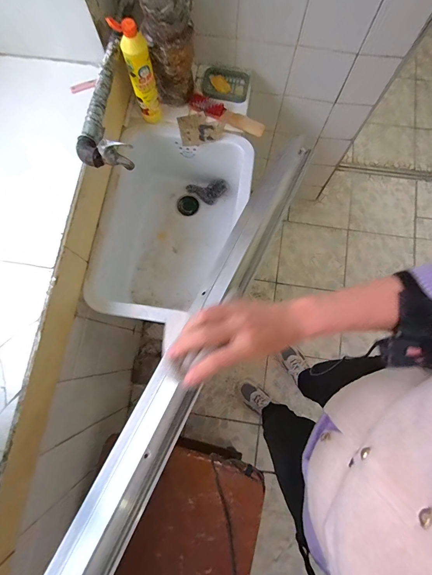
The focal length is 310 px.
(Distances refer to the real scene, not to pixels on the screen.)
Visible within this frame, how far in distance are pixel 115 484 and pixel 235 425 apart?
109.8 centimetres

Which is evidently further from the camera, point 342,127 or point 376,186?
point 376,186

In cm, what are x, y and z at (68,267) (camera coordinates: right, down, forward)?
(-31.4, -4.4, 65.6)

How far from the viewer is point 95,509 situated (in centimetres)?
33.3

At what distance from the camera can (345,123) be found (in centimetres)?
102.6

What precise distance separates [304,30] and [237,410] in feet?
4.333

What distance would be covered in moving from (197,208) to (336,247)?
823 mm

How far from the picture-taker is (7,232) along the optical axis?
879 millimetres

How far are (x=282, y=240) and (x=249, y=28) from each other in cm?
86.4

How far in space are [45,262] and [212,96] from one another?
0.672 metres

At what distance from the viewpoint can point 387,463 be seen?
0.269m

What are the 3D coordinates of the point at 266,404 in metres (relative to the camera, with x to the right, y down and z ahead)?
(0.203, 0.468, 1.226)

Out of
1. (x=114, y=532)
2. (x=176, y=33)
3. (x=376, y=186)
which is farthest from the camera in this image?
(x=376, y=186)

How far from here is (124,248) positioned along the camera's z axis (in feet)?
3.076

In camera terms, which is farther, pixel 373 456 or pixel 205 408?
pixel 205 408

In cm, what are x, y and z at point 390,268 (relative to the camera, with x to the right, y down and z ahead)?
(83.3, -9.0, 146.7)

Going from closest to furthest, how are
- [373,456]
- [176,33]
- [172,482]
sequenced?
[373,456] → [176,33] → [172,482]

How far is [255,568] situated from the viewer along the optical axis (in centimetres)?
127.7

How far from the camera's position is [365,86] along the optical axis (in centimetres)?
87.1

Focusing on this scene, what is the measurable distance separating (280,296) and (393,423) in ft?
3.724

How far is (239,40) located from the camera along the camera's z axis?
0.798m

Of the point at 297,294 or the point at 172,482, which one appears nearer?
the point at 172,482

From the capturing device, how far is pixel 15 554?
640 mm
